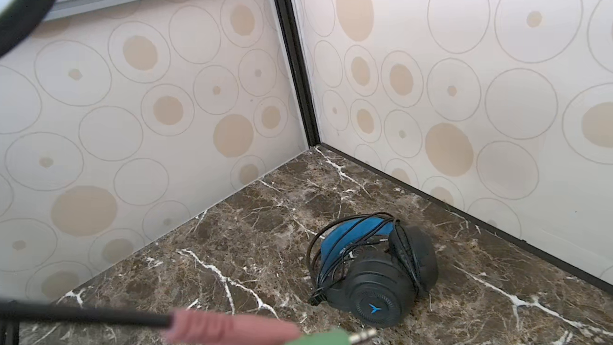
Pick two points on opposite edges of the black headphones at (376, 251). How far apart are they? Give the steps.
Real size ≈ 17.3 cm
Edge pixels: (353, 314), (390, 215)
Size in the image = √((390 - 353)² + (314 - 215)²) = 106 px
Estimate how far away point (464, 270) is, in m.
0.51
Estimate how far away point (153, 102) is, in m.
0.65
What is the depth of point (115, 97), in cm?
60.3
